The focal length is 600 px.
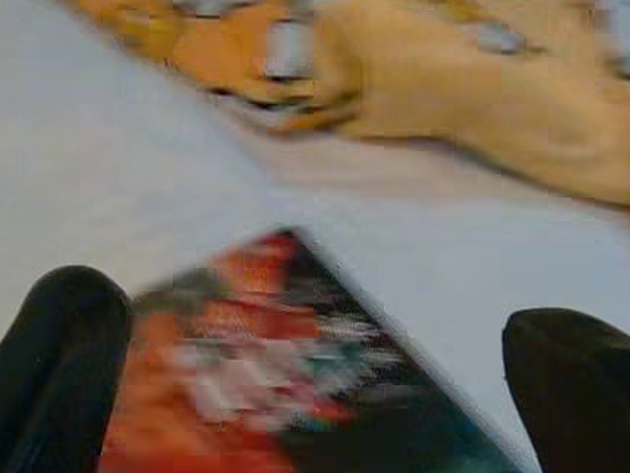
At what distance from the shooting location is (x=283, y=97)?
0.392 meters

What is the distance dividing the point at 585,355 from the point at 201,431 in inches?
7.79

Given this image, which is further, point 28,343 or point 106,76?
point 106,76

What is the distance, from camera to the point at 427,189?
0.359 meters

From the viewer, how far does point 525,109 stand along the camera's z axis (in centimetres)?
34.4

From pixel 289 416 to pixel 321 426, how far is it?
0.57 inches

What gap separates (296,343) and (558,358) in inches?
7.75

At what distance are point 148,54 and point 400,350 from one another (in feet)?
1.133

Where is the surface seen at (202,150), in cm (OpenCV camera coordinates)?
(-7.6, -5.8, 40.0)

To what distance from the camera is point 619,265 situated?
310 mm

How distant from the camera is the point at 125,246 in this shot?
33.6 centimetres

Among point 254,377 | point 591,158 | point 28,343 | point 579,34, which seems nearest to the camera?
point 28,343

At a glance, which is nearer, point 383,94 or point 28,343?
point 28,343

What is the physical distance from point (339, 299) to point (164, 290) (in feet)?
0.298

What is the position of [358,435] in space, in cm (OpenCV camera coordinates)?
(1.8, 8.2, 24.3)

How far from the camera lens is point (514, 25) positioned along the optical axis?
46.2 centimetres

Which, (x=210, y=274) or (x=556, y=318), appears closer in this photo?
(x=556, y=318)

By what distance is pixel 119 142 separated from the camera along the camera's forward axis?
16.19 inches

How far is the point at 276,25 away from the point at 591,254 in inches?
11.03

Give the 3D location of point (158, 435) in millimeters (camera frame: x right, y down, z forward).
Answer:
(-66, 85, 245)

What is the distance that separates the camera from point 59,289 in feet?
0.278

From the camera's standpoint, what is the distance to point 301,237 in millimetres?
334

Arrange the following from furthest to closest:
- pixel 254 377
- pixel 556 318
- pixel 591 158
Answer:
1. pixel 591 158
2. pixel 254 377
3. pixel 556 318
